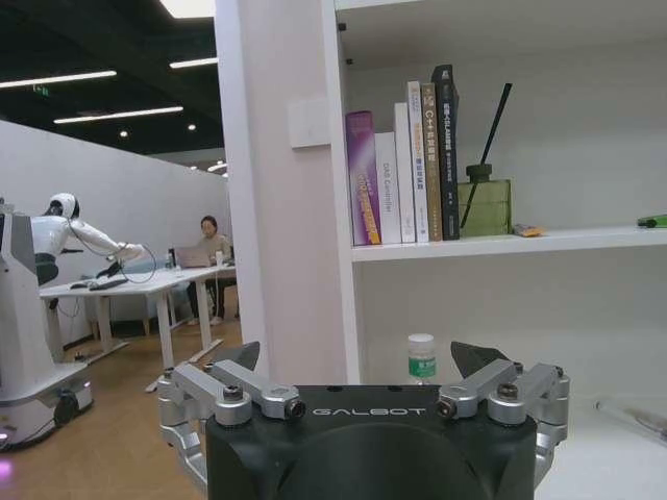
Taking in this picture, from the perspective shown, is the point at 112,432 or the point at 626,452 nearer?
the point at 626,452

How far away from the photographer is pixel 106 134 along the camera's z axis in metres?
5.61

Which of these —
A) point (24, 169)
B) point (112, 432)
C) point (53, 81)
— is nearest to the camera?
point (112, 432)

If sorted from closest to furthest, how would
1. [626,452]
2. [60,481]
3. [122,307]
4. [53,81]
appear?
[626,452], [60,481], [122,307], [53,81]

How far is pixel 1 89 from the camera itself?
5221 mm

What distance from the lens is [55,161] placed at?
11.880 feet

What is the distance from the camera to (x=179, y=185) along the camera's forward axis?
541.6cm

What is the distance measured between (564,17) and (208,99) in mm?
5600

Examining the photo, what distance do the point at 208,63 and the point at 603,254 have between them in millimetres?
5164

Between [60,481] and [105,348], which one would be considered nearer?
[60,481]

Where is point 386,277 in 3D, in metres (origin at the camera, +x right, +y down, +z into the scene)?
(0.101, 0.043, 0.824)

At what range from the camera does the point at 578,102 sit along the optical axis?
75.3cm

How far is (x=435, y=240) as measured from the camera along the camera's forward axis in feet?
2.05

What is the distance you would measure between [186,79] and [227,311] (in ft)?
9.86

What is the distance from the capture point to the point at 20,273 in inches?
84.05

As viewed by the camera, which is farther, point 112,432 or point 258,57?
point 112,432

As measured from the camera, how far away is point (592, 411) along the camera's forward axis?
75.9 centimetres

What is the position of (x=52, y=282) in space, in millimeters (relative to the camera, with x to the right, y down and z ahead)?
(-2404, 226, 3453)

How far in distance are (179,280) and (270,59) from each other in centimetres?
253.8

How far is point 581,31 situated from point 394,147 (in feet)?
1.24

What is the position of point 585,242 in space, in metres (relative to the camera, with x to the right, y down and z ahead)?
(0.337, -0.019, 0.550)

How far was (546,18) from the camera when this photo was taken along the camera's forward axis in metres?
0.61

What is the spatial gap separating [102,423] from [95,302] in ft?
5.88
